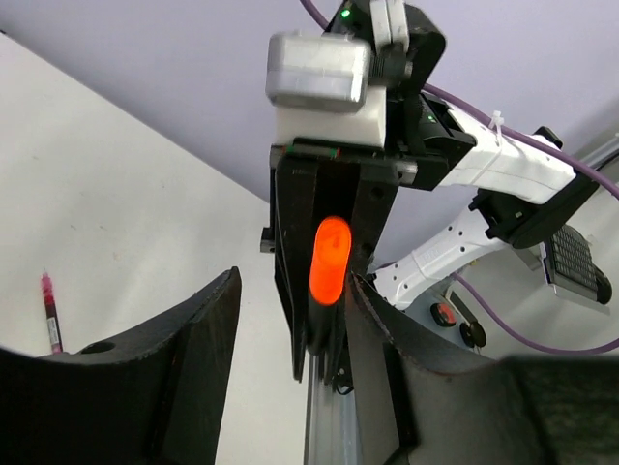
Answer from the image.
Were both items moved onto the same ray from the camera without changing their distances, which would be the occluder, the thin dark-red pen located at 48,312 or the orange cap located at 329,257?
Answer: The orange cap
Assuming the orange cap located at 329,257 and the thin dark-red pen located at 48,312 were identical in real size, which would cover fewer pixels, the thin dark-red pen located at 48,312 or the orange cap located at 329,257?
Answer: The thin dark-red pen
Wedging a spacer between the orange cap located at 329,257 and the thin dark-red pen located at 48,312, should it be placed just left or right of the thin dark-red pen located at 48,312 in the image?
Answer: Right
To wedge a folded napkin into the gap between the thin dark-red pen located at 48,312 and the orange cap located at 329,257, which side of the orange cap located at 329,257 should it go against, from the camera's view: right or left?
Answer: Left
